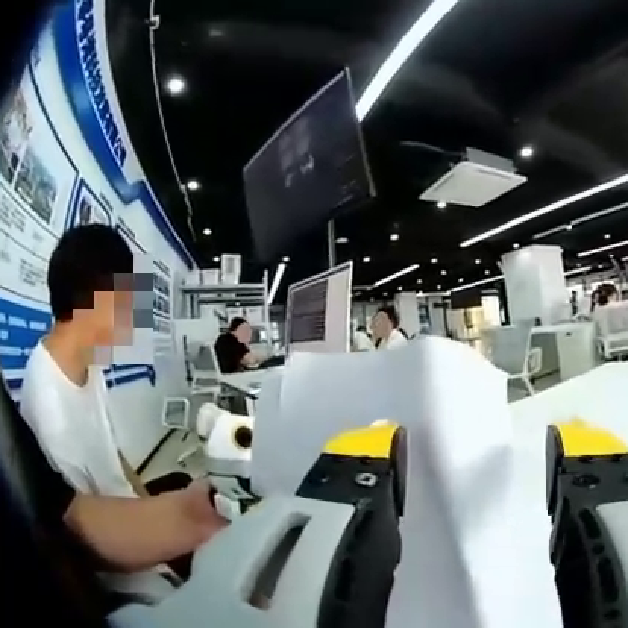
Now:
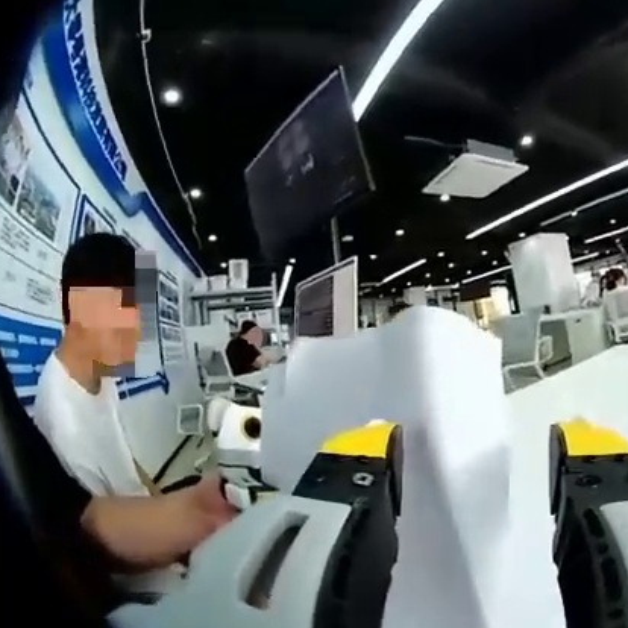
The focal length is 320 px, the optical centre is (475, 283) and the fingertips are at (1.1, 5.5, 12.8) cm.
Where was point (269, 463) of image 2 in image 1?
[259, 472]
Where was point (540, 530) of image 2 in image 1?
[538, 534]
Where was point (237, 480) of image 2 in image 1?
[226, 490]
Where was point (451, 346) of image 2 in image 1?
[454, 358]
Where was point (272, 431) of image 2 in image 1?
[262, 443]
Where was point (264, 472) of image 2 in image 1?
[254, 483]
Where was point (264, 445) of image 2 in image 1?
[255, 455]
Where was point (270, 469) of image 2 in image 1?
[259, 480]
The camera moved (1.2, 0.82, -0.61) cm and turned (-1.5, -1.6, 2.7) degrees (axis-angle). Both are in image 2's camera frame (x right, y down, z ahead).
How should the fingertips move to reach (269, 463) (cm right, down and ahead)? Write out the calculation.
Match in image 1: (259, 472)
Lens distortion: too large to triangulate
Depth ≈ 21.3 cm
Right of the camera ≈ -18.9 cm
Down from the camera ≈ 16.5 cm
Offset = (right, down, depth) − fingertips = (-18.9, 16.5, 21.3) − (1.1, 5.5, 12.8) = (-20.0, 11.0, 8.5) cm
Is that point where the fingertips would close? no
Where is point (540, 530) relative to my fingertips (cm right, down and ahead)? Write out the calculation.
Match in image 1: (538, 534)
Lens distortion: too large to triangulate
Depth ≈ 22.5 cm
Right of the camera ≈ 6.0 cm
Down from the camera ≈ 22.7 cm
Offset = (right, down, depth) − fingertips = (6.0, 22.7, 22.5) − (1.1, 5.5, 12.8) = (4.9, 17.2, 9.7) cm
Is that point where the fingertips would close? no
